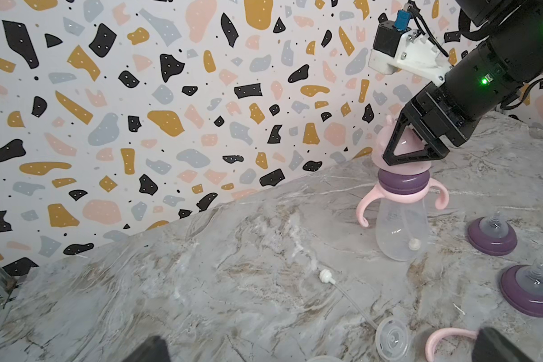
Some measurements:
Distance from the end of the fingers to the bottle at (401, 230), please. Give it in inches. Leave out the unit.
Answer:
15.8
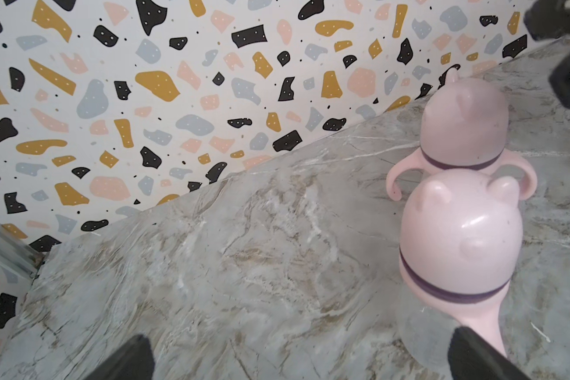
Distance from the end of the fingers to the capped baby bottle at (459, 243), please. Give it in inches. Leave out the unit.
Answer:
4.6
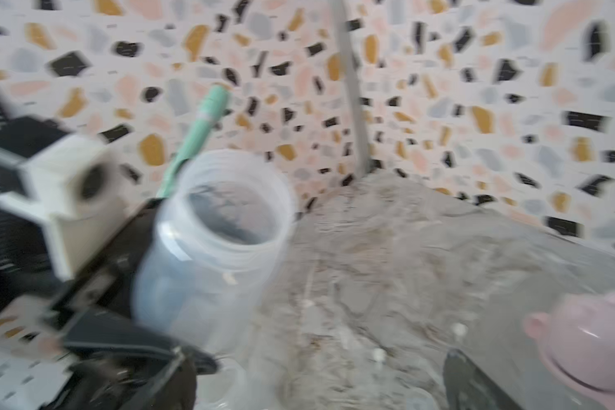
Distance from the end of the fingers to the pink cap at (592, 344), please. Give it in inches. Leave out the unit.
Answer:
10.4
